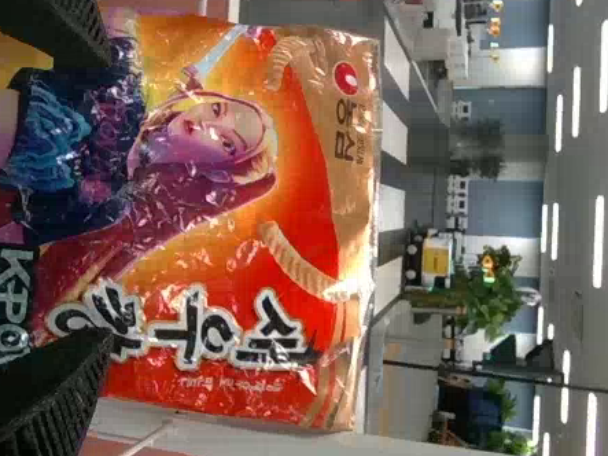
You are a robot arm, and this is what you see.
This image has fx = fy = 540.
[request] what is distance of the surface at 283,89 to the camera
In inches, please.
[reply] 8.2 inches
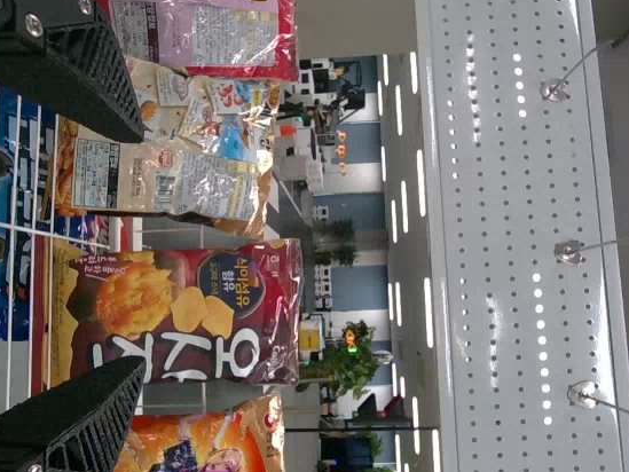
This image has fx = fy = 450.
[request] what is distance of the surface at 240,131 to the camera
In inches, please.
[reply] 18.2 inches
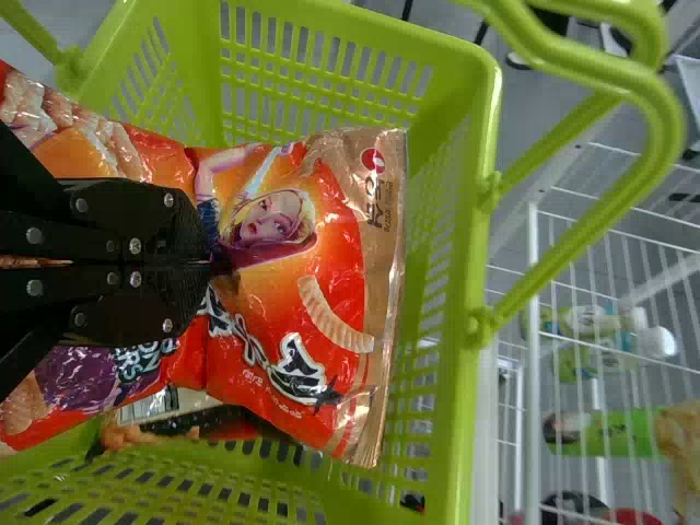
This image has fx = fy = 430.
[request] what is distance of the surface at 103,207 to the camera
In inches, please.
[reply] 4.8 inches
